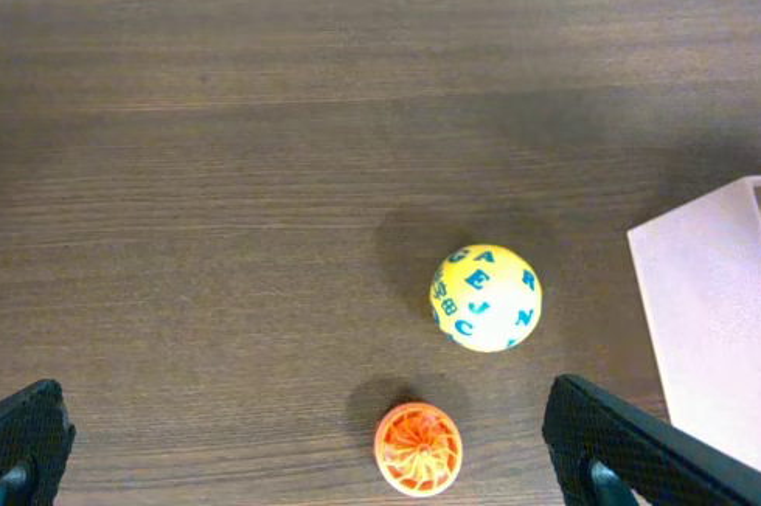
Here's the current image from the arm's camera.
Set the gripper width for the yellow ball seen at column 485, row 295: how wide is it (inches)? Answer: Around 2.5in across.
